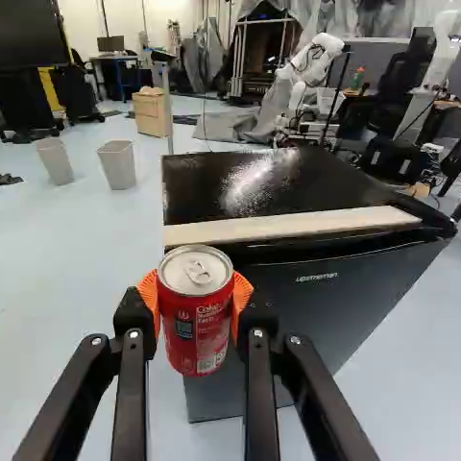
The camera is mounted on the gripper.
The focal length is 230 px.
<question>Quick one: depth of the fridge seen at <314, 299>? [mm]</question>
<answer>411</answer>
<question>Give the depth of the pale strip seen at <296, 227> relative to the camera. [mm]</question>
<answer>374</answer>
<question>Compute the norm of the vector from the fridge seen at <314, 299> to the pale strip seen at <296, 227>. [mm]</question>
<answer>141</answer>
